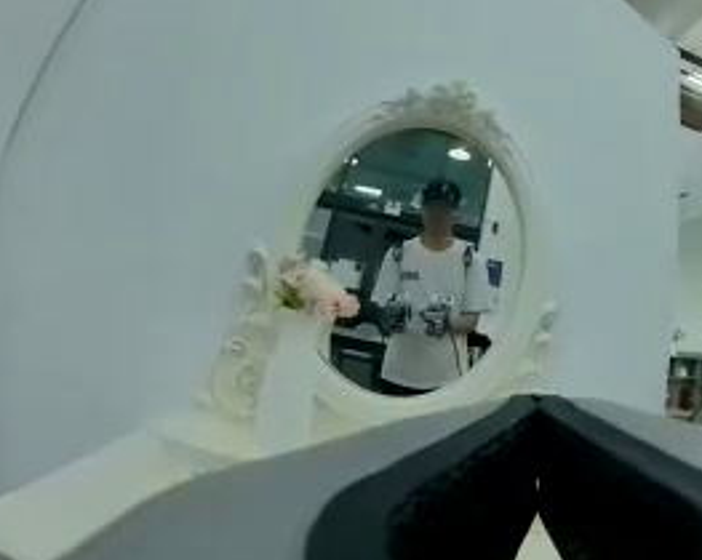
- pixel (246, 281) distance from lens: 80 cm
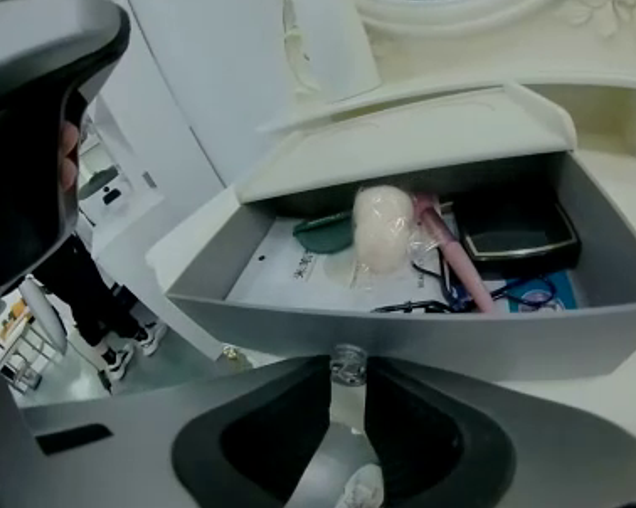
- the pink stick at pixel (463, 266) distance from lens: 12 cm
